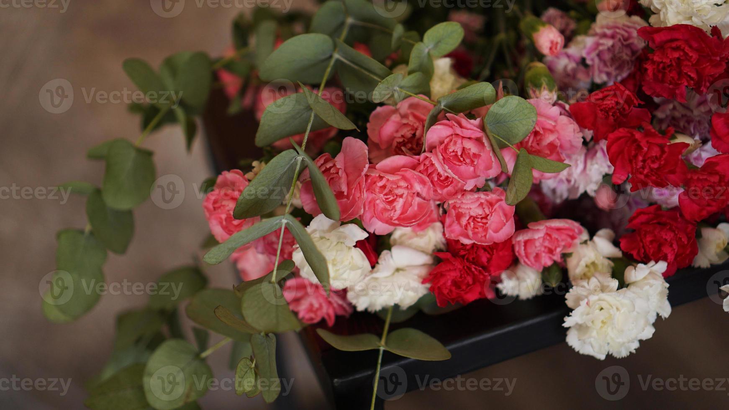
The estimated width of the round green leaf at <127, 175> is 3.6 cm.
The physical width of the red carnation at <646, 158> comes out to 4.3 cm.
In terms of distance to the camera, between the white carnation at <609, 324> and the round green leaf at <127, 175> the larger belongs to the round green leaf.
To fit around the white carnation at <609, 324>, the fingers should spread 4.6 cm.
